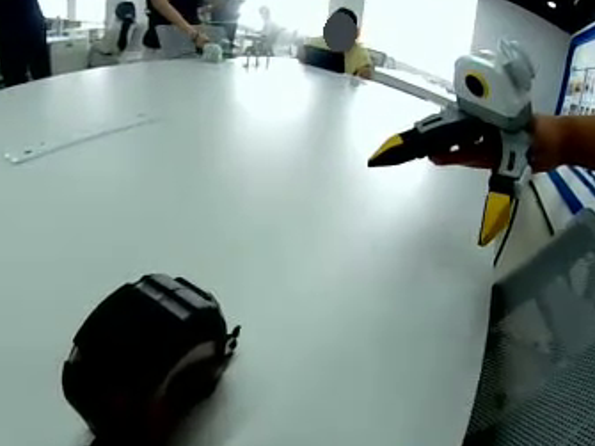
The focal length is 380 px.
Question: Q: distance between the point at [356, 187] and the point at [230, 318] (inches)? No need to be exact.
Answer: It's about 13 in.

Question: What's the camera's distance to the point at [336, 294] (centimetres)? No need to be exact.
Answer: It's 33 cm away.

